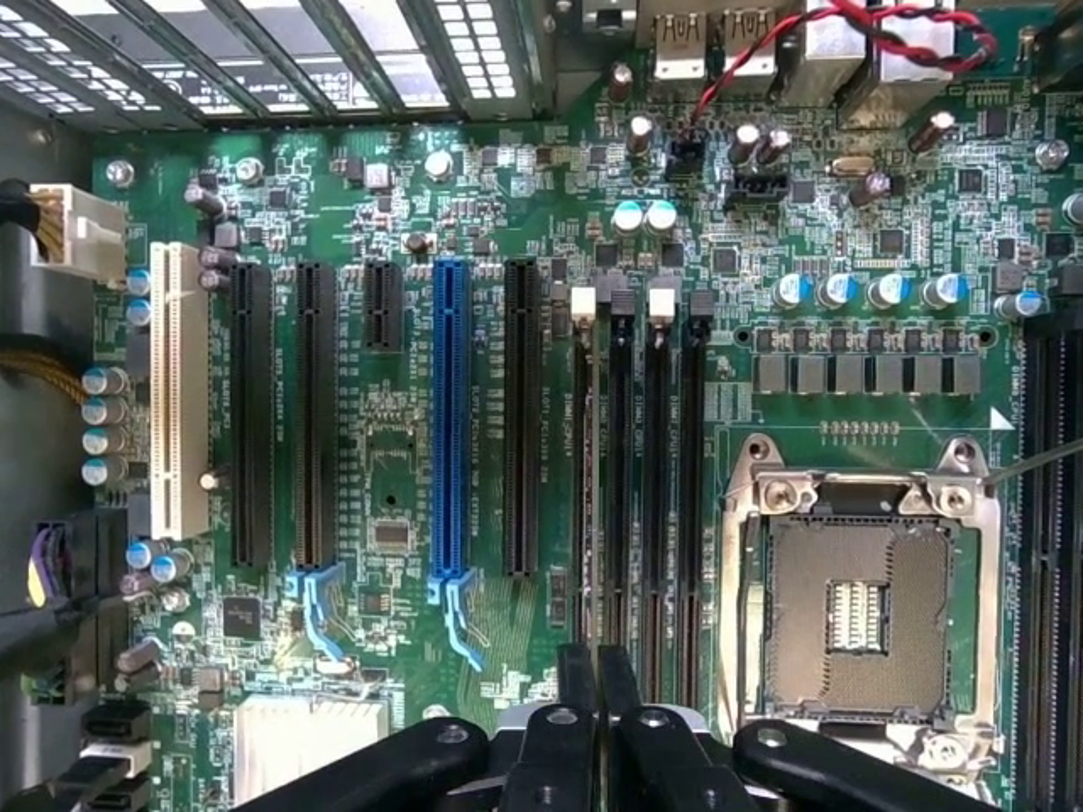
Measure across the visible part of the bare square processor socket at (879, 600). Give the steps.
True span ~ 7.7 cm
Endpoints: (719, 599), (997, 602)
Apparent span = sqrt((997 - 719)**2 + (602 - 599)**2) = 278 px
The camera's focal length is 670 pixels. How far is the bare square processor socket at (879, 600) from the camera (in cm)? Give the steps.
Depth = focal length * true span / apparent span = 670 * 7.7 / 278 = 18.6 cm
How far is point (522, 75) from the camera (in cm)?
16.9
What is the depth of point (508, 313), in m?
0.189
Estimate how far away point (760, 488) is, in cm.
18.7
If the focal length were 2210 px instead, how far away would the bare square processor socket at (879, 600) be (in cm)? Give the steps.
Depth = focal length * true span / apparent span = 2210 * 7.7 / 278 = 61.2 cm
